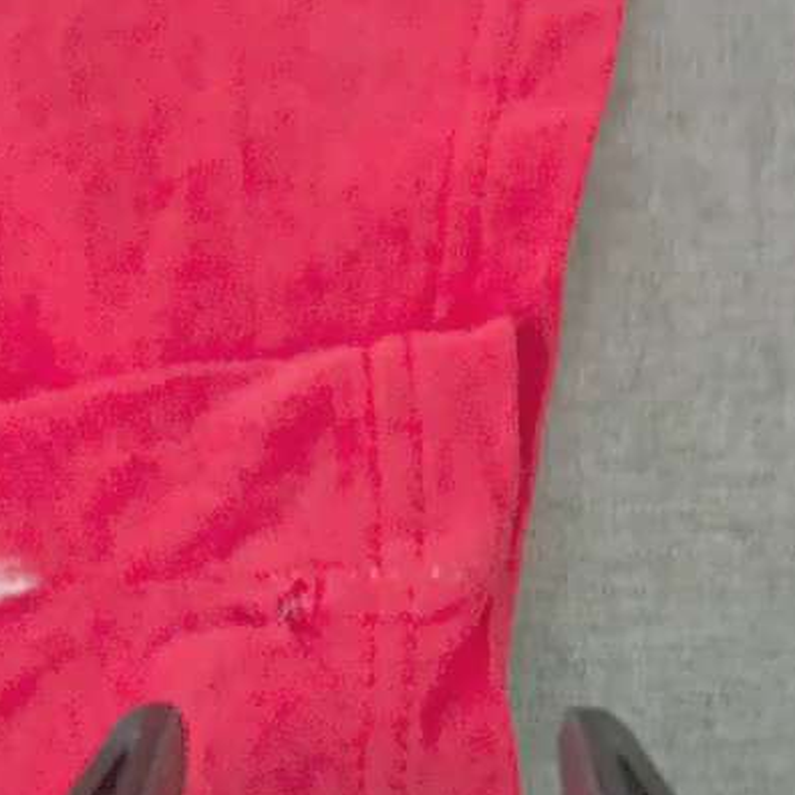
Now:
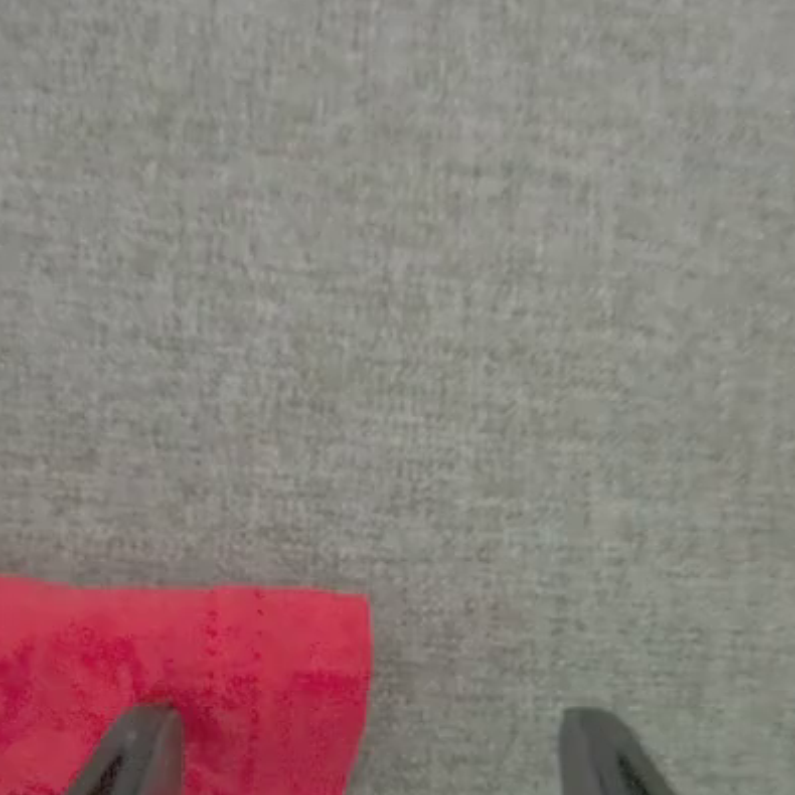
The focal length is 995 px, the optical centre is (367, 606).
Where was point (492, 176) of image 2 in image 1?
out of view
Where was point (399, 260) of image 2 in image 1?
out of view
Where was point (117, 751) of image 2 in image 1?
on the gripper
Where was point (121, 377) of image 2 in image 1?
out of view
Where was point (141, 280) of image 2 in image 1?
out of view
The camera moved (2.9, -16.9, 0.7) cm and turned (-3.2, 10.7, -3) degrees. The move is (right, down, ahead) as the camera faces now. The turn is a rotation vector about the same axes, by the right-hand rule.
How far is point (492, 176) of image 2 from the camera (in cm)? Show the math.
Same point in image 1: out of view, so can't triangulate
Depth ~ 12.5 cm
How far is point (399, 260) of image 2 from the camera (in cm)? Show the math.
Same point in image 1: out of view, so can't triangulate
Depth ~ 12.3 cm
